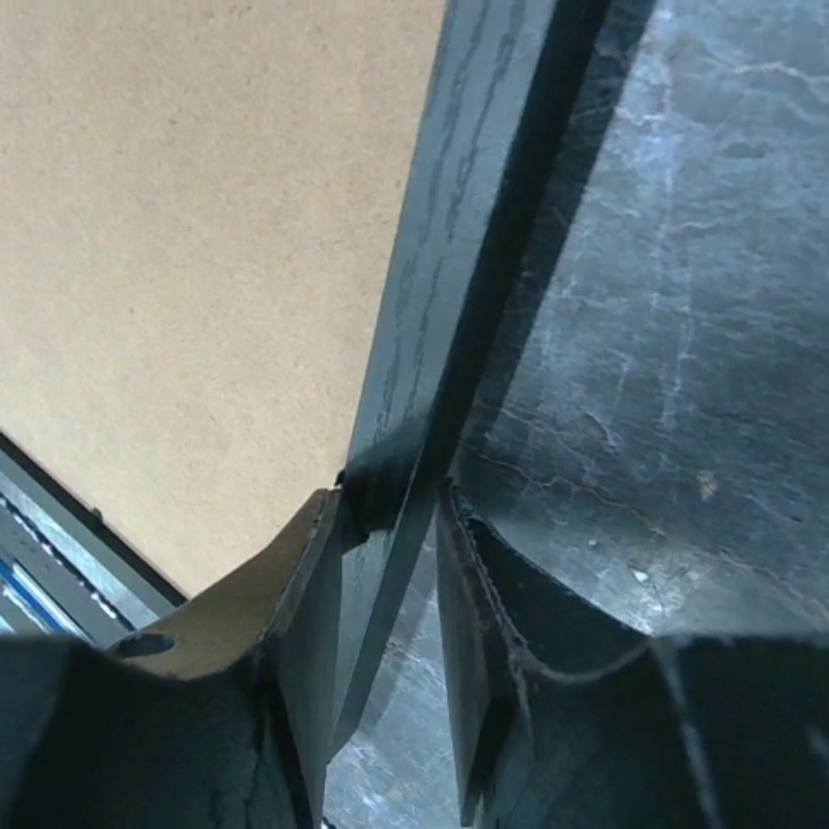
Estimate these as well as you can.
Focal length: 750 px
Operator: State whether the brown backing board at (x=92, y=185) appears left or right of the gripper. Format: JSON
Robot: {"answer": "left"}
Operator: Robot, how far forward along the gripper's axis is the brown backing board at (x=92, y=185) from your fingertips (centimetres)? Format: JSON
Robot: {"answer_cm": 6.5}
